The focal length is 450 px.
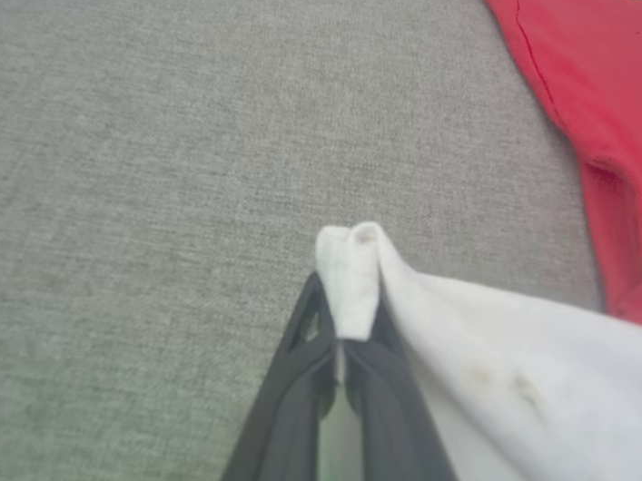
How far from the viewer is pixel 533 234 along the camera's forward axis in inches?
5.11

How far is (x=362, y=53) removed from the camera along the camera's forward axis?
17.9 cm

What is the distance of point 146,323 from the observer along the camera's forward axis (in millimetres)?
104

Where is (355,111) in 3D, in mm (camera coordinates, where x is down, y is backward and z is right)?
(-45, -155, 12)

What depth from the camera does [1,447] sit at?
0.088 metres

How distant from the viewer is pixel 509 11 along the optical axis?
21.0cm

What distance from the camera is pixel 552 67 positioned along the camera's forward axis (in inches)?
7.18

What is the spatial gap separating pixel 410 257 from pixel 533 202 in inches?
1.94

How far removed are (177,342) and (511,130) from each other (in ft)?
0.435

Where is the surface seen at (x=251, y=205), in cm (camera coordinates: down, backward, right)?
(-1.0, -12.6, -1.9)

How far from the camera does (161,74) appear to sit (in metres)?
0.156

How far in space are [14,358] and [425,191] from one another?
0.367 ft

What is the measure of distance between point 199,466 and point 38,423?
0.111ft

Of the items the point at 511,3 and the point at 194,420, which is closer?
the point at 194,420

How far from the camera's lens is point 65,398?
0.094 meters

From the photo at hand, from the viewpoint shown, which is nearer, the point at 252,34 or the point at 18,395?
the point at 18,395

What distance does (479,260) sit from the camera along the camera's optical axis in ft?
0.401

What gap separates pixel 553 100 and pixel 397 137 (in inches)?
2.78

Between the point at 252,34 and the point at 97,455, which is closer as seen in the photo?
the point at 97,455

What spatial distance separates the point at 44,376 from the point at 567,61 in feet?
0.707

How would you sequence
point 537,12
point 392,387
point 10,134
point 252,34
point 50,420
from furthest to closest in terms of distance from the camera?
point 537,12, point 252,34, point 10,134, point 50,420, point 392,387

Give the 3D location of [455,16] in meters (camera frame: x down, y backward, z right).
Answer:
(-0.109, -0.212, 0.065)

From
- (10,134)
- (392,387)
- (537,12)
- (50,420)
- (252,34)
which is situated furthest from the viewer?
(537,12)
